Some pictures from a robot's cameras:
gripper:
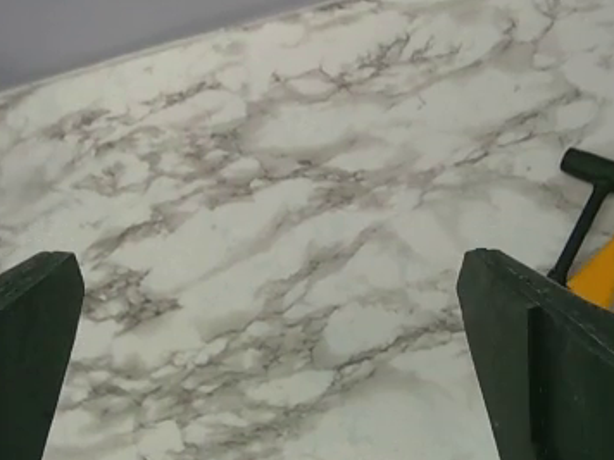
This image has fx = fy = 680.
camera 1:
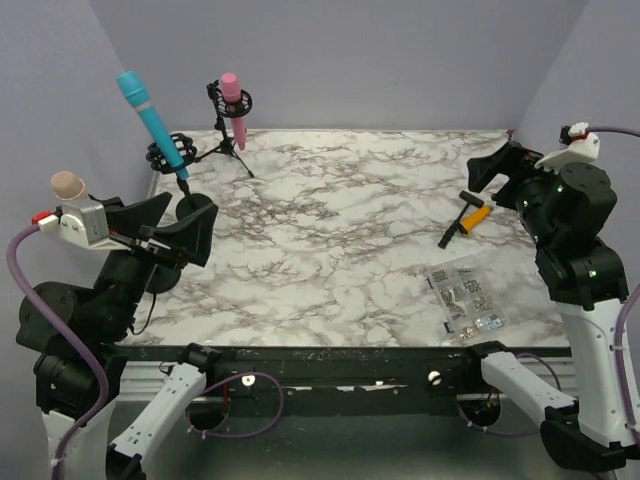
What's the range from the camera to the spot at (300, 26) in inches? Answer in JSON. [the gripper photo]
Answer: {"value_in": 28.9}
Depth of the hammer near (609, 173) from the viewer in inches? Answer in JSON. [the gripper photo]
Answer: {"value_in": 20.8}
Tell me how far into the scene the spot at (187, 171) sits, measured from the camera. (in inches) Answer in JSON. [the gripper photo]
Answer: {"value_in": 27.6}
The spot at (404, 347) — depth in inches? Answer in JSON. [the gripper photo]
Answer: {"value_in": 21.6}
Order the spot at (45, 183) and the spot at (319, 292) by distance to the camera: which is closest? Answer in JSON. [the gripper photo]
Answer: {"value": "spot at (319, 292)"}
